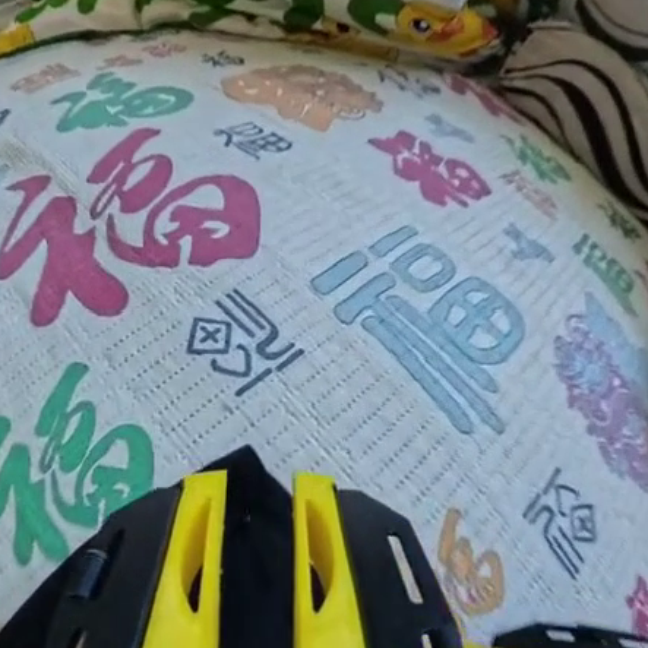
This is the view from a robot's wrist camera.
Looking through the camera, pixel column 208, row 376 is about 28cm away.
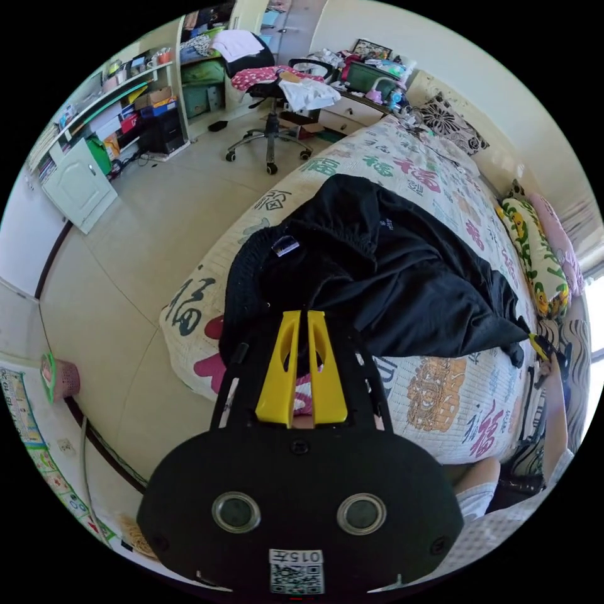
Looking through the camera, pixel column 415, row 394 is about 29cm away.
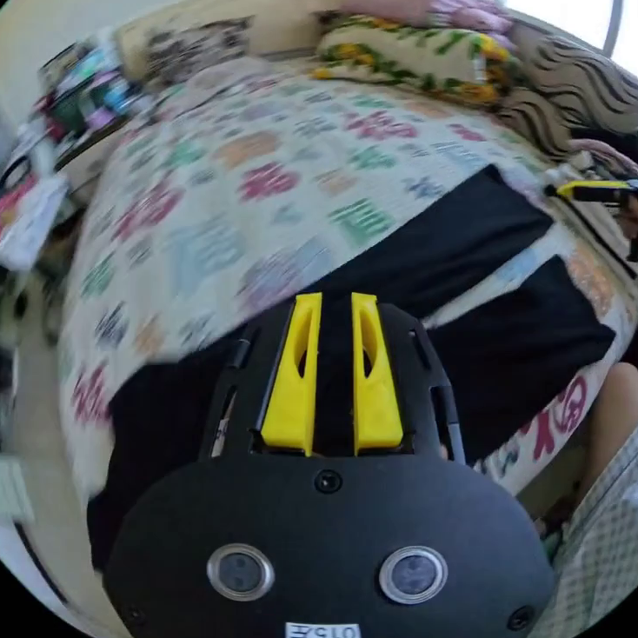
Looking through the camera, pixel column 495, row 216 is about 44cm away.
